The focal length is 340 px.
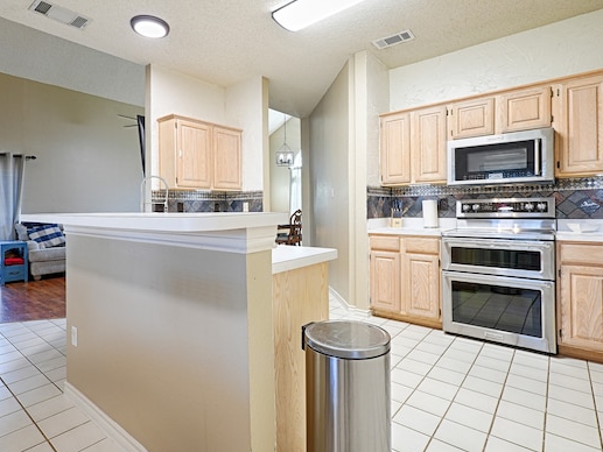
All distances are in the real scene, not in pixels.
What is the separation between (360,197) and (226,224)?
9.28ft

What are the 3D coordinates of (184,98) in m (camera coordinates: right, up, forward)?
(-1.46, 1.60, 4.27)

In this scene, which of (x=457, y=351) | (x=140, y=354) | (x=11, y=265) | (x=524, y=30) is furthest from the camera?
(x=11, y=265)

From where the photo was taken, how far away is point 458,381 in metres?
2.15

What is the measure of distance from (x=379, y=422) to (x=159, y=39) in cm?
372

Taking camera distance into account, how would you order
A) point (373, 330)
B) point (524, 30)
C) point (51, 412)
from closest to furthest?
point (373, 330) < point (51, 412) < point (524, 30)

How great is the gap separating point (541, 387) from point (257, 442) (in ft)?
6.22

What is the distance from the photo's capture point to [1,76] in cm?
576

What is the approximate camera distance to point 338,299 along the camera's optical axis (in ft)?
13.9

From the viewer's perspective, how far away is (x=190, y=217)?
897mm

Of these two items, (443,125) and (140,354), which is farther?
(443,125)

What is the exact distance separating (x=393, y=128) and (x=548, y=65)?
142 centimetres

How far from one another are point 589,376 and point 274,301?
7.49 feet

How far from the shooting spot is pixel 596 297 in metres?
2.34

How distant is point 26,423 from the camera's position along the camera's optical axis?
179cm

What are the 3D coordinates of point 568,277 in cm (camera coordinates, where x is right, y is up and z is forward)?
(193, -38, 244)

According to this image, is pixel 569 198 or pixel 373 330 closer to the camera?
pixel 373 330

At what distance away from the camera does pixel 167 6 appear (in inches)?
111

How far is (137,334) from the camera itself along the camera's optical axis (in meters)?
1.55

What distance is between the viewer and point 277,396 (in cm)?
132

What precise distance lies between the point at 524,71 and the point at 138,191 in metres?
7.30

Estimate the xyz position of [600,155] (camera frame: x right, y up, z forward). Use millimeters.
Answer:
(2284, 538, 2593)

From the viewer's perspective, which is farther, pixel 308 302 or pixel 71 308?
pixel 71 308
